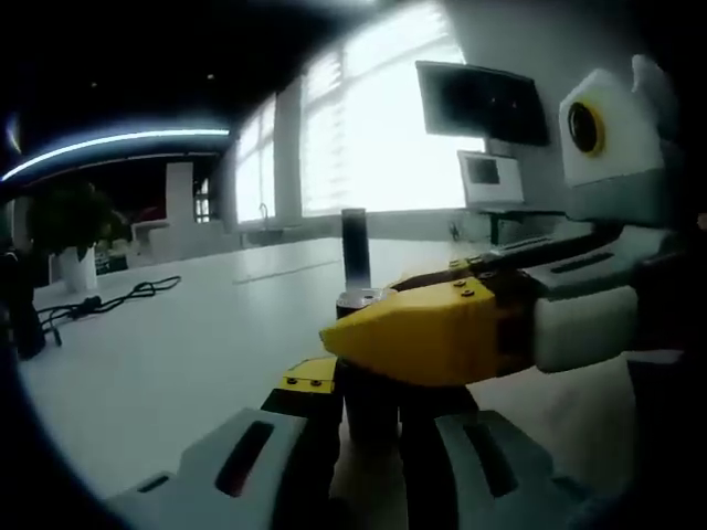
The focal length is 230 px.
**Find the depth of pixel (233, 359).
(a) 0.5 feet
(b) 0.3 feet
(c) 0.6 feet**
(c)

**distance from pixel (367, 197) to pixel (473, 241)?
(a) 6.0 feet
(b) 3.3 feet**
(b)

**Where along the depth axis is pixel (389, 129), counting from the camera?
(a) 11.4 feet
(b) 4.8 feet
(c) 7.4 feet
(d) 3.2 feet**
(b)

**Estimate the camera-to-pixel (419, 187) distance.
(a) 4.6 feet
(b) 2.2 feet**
(a)

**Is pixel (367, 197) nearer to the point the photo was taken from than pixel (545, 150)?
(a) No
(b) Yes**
(a)

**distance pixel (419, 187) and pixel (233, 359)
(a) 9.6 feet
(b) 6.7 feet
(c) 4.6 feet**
(c)

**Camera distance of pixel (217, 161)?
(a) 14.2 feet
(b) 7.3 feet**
(a)

